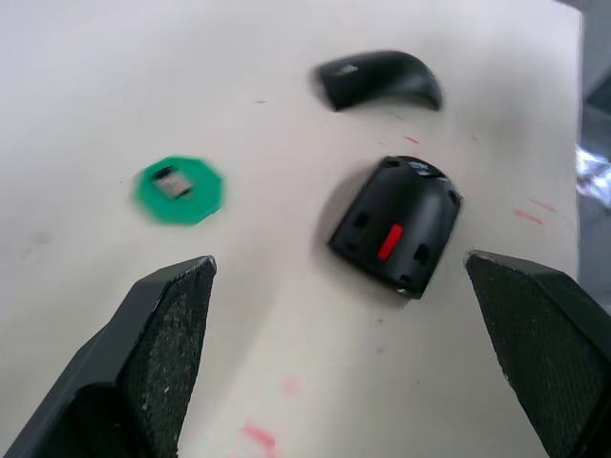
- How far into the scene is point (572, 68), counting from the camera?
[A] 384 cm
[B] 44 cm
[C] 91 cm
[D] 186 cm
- [B] 44 cm
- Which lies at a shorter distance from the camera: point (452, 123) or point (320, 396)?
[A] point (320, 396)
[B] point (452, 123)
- [A] point (320, 396)
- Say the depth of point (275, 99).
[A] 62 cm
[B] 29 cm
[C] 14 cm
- [B] 29 cm
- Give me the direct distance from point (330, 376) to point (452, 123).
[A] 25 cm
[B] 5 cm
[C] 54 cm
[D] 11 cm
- [A] 25 cm
